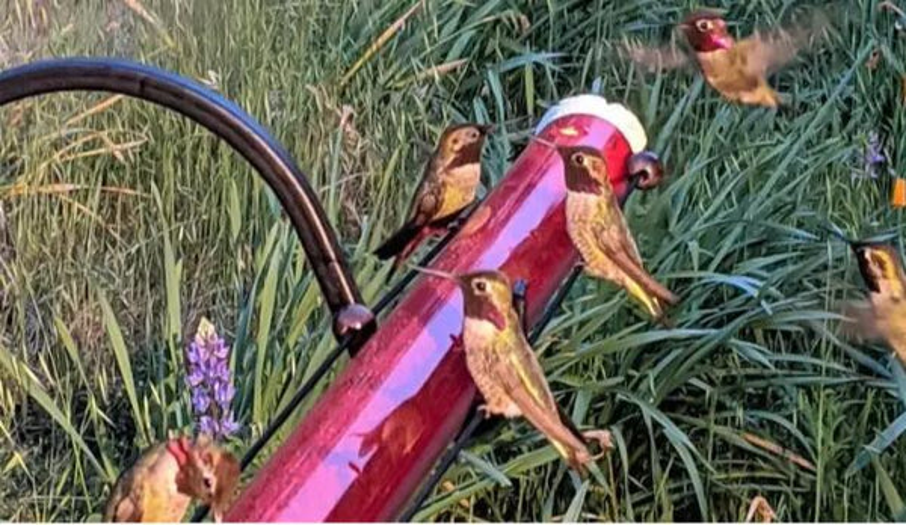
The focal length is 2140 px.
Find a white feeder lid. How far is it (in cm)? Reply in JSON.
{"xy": [601, 112], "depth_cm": 102.9}
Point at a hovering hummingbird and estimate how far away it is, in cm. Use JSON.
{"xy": [734, 55], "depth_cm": 104.2}
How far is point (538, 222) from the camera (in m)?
0.99
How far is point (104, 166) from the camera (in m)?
1.03
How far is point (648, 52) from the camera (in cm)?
104.5
